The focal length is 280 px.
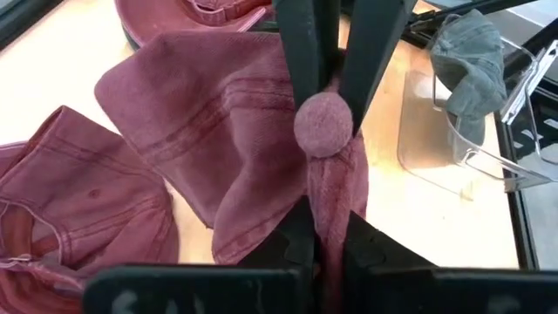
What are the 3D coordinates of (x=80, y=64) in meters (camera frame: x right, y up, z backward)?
(-0.250, 0.119, -0.347)

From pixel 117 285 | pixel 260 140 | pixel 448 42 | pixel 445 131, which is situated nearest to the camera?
pixel 117 285

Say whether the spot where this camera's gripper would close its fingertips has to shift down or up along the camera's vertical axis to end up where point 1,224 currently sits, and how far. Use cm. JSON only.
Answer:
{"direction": "down", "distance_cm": 3.3}

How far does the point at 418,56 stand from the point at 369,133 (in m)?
0.258

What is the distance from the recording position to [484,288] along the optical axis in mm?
35

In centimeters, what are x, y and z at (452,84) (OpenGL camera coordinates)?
(21.5, 9.5, -35.1)

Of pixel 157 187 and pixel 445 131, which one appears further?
pixel 445 131

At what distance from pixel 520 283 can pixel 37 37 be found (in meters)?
0.487

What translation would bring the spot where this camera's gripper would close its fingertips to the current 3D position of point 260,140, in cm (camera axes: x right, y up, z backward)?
(-1.9, 2.7, -0.5)

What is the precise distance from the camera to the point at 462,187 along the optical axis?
0.436 meters

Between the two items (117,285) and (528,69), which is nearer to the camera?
(117,285)

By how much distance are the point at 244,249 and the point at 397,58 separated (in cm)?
53.7

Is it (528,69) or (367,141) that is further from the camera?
(528,69)

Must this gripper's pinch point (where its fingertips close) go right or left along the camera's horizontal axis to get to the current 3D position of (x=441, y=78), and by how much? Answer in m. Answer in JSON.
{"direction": "right", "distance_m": 0.198}

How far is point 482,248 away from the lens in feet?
1.299

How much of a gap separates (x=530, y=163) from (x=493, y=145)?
0.063 meters

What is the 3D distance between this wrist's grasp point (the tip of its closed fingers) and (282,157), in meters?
0.023

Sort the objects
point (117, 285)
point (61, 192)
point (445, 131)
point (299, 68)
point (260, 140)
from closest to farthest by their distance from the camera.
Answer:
point (117, 285), point (299, 68), point (260, 140), point (61, 192), point (445, 131)

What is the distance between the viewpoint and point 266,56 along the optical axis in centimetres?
11.0

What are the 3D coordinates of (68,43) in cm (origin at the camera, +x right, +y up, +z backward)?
(-27.2, 14.9, -35.6)

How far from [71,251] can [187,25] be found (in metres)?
0.300

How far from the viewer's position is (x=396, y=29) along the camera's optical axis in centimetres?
7.6

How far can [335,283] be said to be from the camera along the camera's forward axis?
68mm

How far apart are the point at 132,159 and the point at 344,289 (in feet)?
0.981

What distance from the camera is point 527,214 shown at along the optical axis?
442 mm

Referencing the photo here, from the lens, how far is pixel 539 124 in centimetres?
63.2

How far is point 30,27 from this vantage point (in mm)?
351
